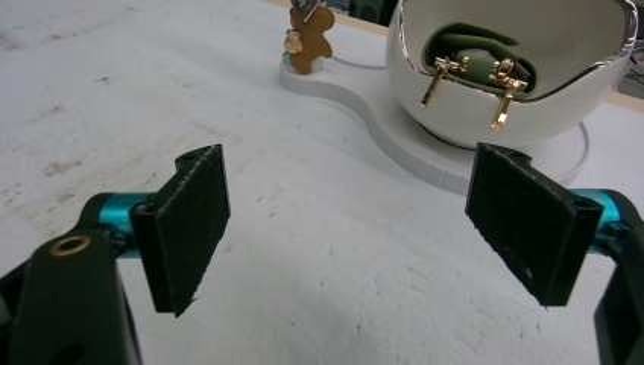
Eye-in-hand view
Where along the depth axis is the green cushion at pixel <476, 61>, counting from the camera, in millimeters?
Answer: 176 mm from the camera.
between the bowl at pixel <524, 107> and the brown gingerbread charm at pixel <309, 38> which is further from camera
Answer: The brown gingerbread charm, it's more distant.
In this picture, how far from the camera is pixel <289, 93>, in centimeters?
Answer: Pixel <289, 93> sits about 28.7 cm away.
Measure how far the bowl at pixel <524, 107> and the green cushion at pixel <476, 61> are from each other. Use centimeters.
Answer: Approximately 3.5 cm.
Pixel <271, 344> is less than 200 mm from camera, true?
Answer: yes
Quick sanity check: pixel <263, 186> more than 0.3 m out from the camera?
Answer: no
